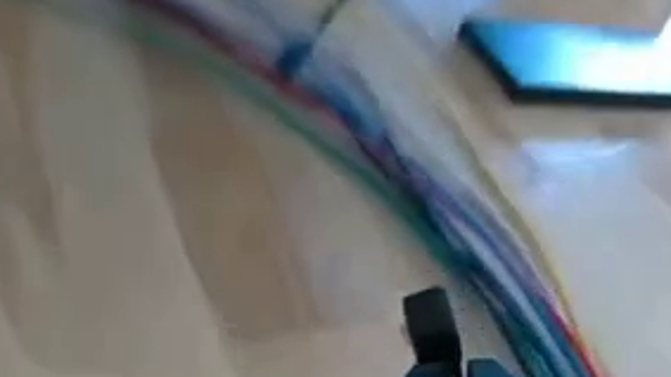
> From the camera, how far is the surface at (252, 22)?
around 29.9 cm
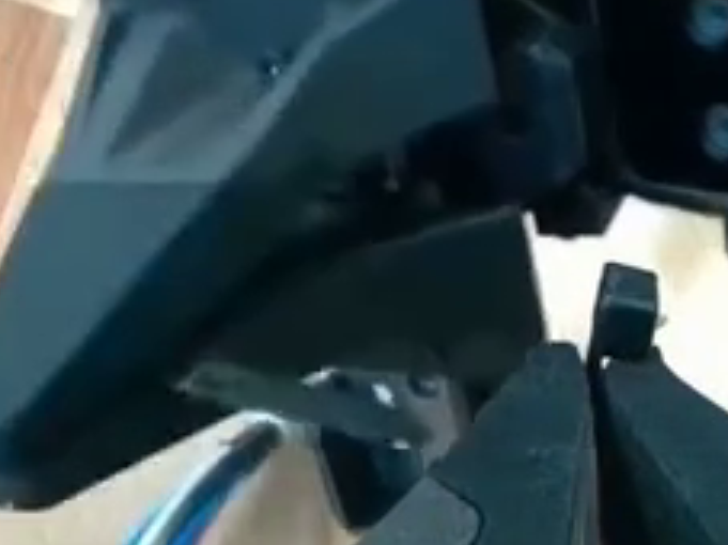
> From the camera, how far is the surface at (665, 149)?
around 16.0 cm
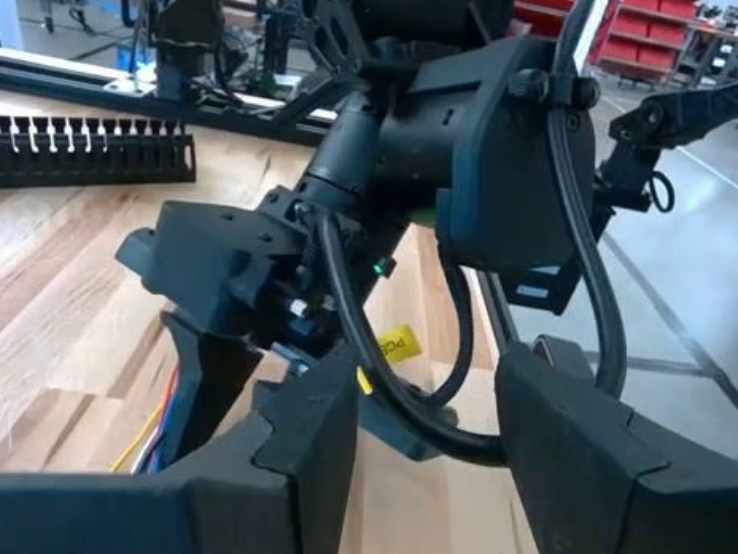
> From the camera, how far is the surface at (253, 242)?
around 18.9 cm
